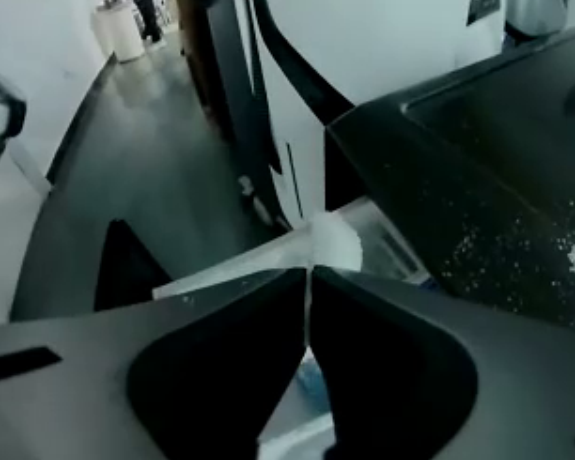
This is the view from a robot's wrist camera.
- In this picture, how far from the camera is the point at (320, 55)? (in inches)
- Approximately 14.5 in.
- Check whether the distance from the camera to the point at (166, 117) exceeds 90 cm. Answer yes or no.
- yes
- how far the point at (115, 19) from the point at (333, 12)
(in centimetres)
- That's roughly 412.9 cm.
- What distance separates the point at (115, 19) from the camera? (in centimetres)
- Roughly 272.8 cm from the viewpoint.
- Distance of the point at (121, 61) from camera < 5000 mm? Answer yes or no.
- yes
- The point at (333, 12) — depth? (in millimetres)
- 304 mm, roughly.
